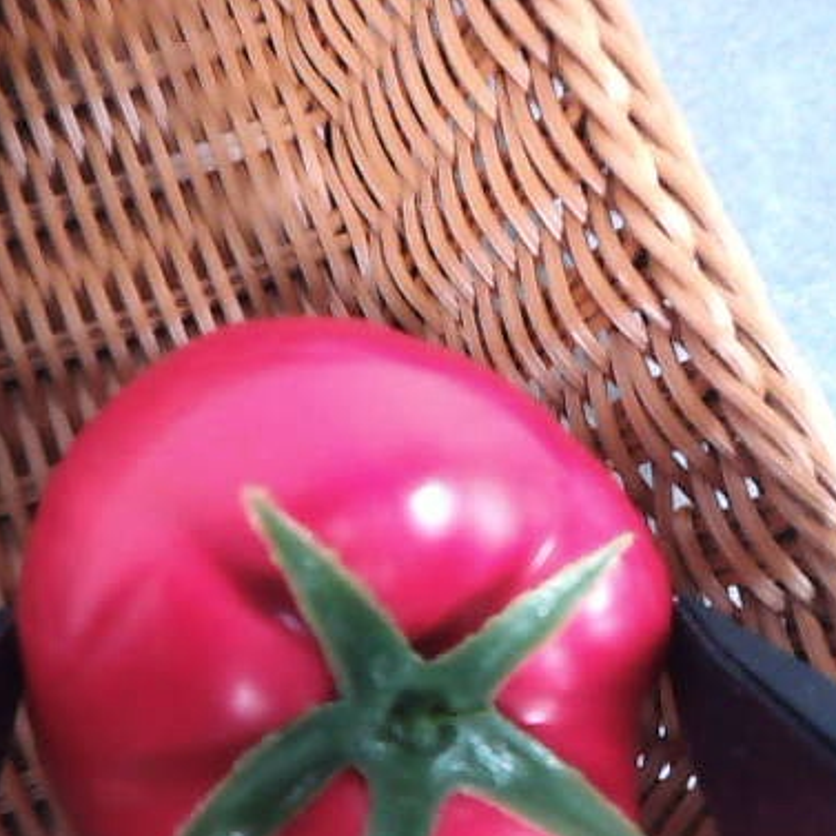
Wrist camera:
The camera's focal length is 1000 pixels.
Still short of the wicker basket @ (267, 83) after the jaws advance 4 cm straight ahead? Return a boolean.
True
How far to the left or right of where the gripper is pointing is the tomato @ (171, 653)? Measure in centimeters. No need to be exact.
left 2
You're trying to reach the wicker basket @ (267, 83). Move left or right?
left
